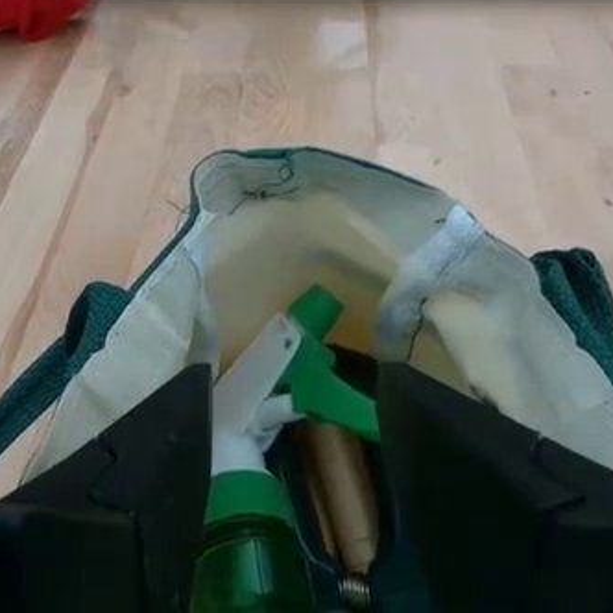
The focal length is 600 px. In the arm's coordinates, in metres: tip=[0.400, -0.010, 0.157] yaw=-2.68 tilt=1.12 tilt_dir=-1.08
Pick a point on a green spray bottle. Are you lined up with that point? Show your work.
Green spray bottle: at (261, 501)
Where the gripper would land if lowered vertically: (287, 531)
Offset right in the picture ≈ -0.007 m
Offset up in the picture ≈ 0.008 m
Picture right, in the arm's axes = (cos(yaw), sin(yaw)) = (cos(-2.68), sin(-2.68)) = (-0.895, -0.445)
Picture up, in the arm's axes = (-sin(yaw), cos(yaw)) = (0.445, -0.895)
Move = offset right × picture right + offset up × picture up = -0.007 × (-0.895, -0.445) + 0.008 × (0.445, -0.895) = (0.010, -0.004) m
Goal = tip + move = (0.400, -0.010) + (0.010, -0.004) = (0.410, -0.014) m
Length of the move = √(0.010² + (-0.004)²) = 0.011 m
Lined up (within 0.02 m)? 0.011 < 0.02, so yes
